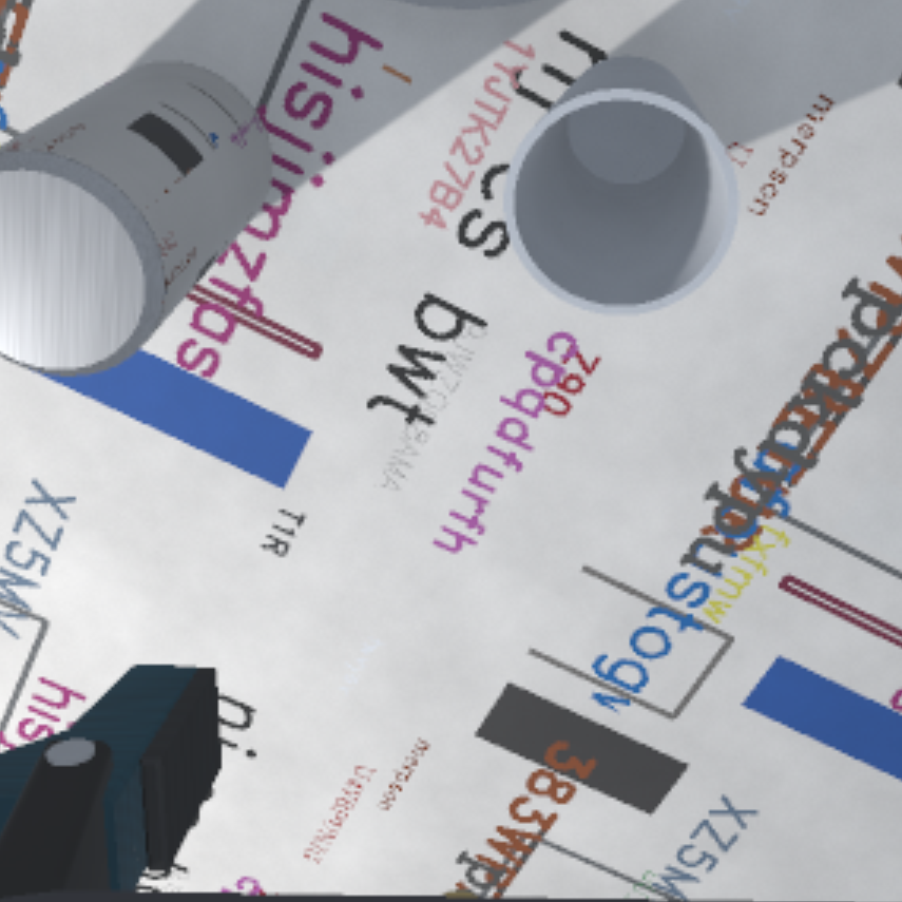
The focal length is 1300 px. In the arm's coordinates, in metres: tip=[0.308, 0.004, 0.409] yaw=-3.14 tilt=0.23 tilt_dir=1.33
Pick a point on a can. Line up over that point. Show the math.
Can: pixel (99, 216)
Spot straight below the gripper: (650, 102)
Error right in the image ≈ -0.146 m
Error up in the image ≈ -0.006 m
Image right, in the arm's axes = (cos(yaw), sin(yaw)) = (cos(-3.14), sin(-3.14)) = (-1.000, -0.002)
Image up, in the arm's axes = (-sin(yaw), cos(yaw)) = (0.002, -1.000)
Move = error right × image right + error up × image up = -0.146 × (-1.000, -0.002) + (-0.006) × (0.002, -1.000) = (0.146, 0.006) m
New position = tip + move = (0.308, 0.004) + (0.146, 0.006) = (0.454, 0.010) m
Distance to move = √(0.146² + 0.006²) = 0.146 m
Lined up already (within 0.02 m)? 0.146 ≥ 0.02, so no
